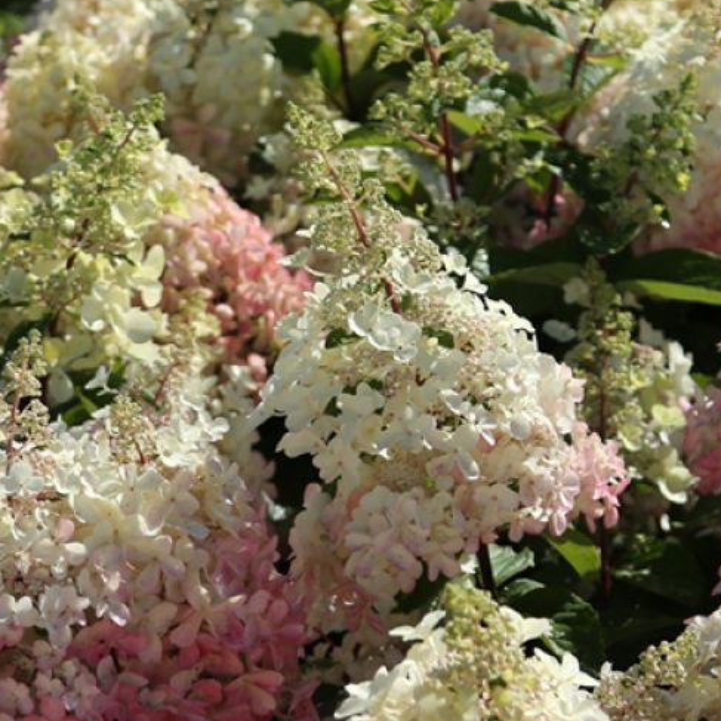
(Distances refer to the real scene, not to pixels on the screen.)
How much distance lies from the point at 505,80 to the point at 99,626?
1101 mm

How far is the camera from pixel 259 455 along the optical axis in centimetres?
257

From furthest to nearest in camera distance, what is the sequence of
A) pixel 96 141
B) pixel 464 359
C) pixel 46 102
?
pixel 46 102 → pixel 96 141 → pixel 464 359

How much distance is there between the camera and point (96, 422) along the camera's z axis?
236cm

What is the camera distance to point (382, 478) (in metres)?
2.18

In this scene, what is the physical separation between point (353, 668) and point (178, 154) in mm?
954

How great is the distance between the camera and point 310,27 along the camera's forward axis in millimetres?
3230

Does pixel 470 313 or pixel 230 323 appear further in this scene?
pixel 230 323

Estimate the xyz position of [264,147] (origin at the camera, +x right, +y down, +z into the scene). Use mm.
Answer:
(-144, -320, 3148)

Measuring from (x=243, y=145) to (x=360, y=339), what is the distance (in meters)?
1.14

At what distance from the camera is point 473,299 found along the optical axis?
2189mm

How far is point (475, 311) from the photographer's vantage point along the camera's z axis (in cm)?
217

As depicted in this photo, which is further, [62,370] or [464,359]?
[62,370]

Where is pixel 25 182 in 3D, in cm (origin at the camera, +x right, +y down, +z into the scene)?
(-49, -26, 308)

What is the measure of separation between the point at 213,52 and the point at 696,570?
3.64 ft

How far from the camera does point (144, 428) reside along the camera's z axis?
2291 millimetres

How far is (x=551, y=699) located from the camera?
1.83 metres

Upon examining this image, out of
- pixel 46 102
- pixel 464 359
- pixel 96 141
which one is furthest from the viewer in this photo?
pixel 46 102

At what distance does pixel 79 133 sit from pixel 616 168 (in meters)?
0.87

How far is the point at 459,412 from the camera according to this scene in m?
2.11

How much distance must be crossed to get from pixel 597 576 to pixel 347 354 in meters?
0.58

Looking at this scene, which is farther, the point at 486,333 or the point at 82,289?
the point at 82,289

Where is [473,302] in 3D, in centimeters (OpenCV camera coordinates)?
(12, -6, 218)
